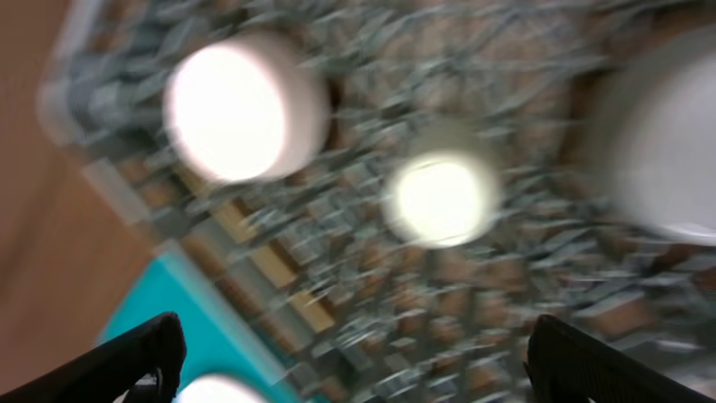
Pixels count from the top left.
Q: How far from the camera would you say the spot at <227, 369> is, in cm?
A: 49.0 cm
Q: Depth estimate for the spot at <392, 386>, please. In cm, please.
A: 38.7 cm
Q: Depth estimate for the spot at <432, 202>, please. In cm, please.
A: 20.0 cm
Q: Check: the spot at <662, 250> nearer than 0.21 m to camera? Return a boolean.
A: False
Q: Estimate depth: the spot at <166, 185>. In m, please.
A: 0.359 m
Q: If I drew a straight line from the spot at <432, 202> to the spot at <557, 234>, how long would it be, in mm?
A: 145 mm
